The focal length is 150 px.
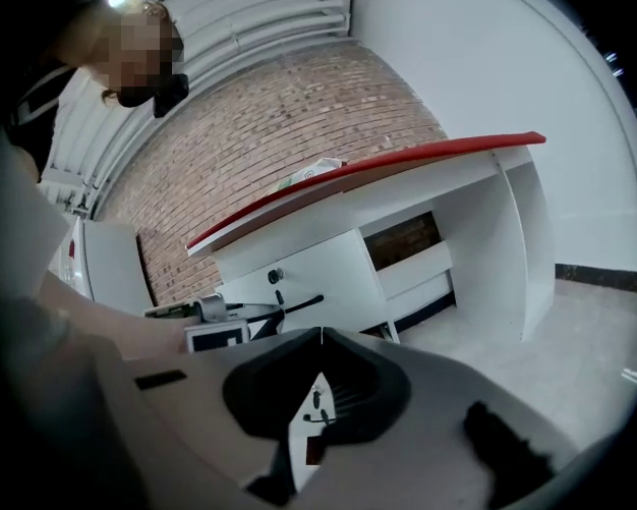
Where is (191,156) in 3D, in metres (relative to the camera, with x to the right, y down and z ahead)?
(-1.006, -0.774, 0.884)

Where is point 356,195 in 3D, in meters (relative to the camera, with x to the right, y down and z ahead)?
(0.080, -0.124, 0.304)

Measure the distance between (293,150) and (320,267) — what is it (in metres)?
0.878

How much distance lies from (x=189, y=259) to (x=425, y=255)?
1.497 m

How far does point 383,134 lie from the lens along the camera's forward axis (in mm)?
799

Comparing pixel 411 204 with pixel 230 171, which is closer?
pixel 411 204

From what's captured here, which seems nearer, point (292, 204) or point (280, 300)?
point (292, 204)

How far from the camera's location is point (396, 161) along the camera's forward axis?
208mm

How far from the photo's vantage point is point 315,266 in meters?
0.308

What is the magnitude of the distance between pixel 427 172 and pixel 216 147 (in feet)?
4.305

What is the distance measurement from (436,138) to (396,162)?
1134 millimetres

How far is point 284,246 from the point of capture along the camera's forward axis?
1.017 feet

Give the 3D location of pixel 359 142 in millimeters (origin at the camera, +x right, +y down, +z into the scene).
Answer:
(256, -709, 812)

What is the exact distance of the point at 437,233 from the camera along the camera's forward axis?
0.816 metres

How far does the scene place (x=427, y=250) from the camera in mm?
679

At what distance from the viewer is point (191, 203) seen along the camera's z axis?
903mm

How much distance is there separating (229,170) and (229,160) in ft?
0.268

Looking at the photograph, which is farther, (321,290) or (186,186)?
(186,186)

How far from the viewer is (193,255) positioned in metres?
0.278

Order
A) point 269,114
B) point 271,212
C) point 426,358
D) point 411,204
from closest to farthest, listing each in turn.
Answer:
1. point 426,358
2. point 271,212
3. point 411,204
4. point 269,114

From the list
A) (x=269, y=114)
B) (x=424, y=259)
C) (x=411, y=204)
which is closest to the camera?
(x=411, y=204)

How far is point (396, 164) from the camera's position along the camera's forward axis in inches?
8.57

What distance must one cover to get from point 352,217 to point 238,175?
3.069ft
